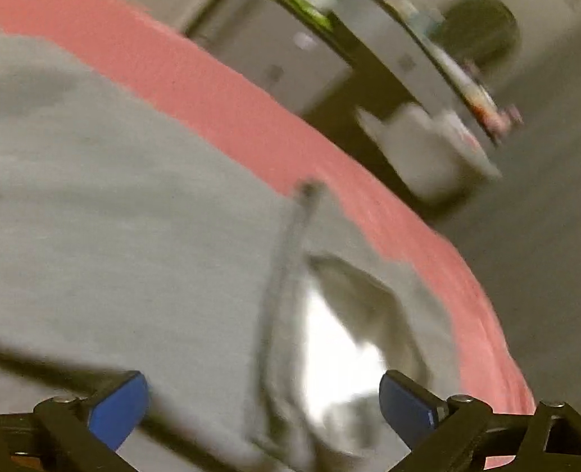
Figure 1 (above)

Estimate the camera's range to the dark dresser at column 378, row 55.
Around 147 cm.
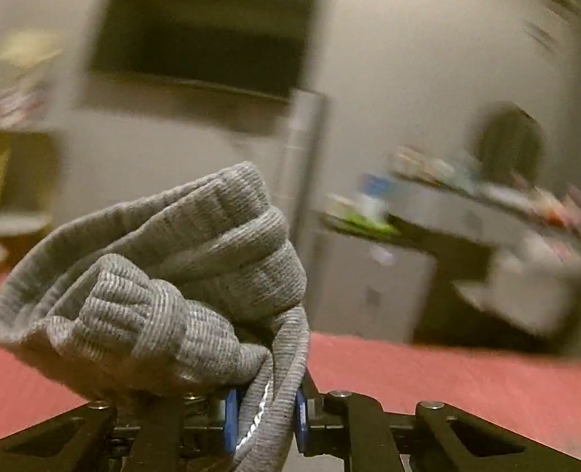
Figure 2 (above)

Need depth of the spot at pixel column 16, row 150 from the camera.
Around 174 cm.
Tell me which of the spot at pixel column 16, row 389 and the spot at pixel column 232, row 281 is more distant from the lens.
The spot at pixel column 16, row 389.
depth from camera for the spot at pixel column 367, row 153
Around 184 cm.
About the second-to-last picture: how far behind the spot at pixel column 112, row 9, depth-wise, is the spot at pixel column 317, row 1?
Around 115 cm.
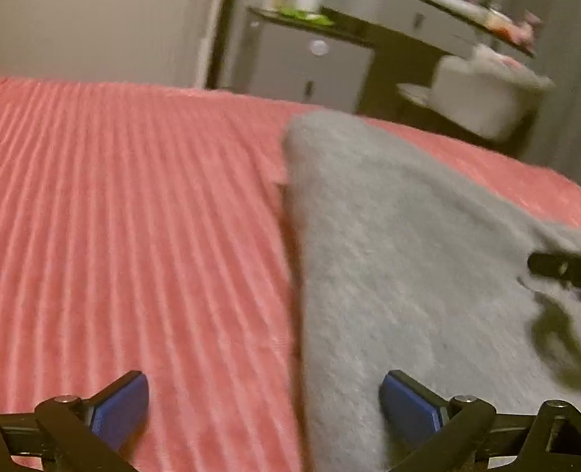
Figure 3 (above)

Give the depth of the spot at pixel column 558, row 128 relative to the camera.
Around 142 cm.
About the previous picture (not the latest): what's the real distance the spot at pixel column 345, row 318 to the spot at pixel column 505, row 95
Around 137 cm.
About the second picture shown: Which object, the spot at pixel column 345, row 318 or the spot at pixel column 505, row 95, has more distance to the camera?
The spot at pixel column 505, row 95.
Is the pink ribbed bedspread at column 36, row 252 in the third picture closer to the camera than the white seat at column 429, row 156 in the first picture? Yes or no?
Yes.
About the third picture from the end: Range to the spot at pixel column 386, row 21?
Around 139 cm.
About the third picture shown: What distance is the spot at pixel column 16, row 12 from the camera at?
Around 137 cm.
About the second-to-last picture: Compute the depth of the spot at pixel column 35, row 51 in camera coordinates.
Around 148 cm.
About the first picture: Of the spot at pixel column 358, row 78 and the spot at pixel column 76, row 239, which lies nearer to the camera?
The spot at pixel column 76, row 239.
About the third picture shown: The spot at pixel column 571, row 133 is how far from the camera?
Around 135 cm.
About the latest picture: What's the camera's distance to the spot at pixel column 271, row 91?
Around 143 cm.
